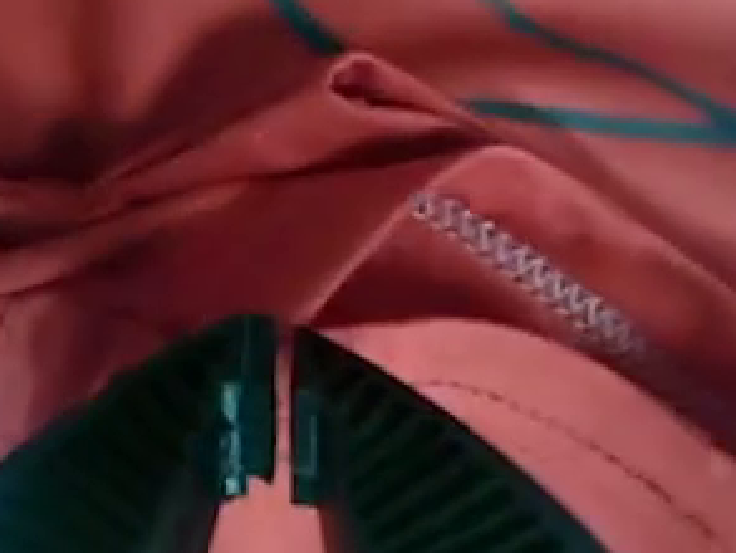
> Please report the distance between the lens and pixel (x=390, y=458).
11.0cm.
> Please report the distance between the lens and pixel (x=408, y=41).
14.0cm.
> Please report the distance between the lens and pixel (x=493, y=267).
14.4cm.
